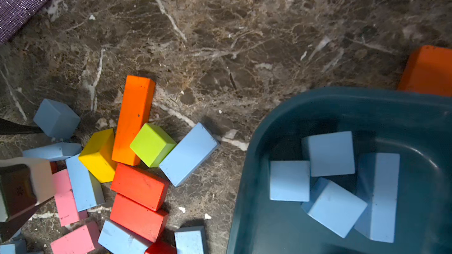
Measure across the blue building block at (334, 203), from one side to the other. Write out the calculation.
True span: about 3.0 cm
Edges: (321, 223), (345, 189)
Apparent span = sqrt((345 - 321)^2 + (223 - 189)^2) = 42 px
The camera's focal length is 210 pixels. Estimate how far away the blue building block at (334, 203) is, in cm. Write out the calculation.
Distance = focal length * true span / apparent span = 210 * 3.0 / 42 = 15.0 cm
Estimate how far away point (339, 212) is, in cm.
15.7
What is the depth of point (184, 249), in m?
0.210
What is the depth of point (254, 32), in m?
0.205
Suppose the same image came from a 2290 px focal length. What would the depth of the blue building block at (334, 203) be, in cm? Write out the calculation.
Distance = focal length * true span / apparent span = 2290 * 3.0 / 42 = 163.6 cm
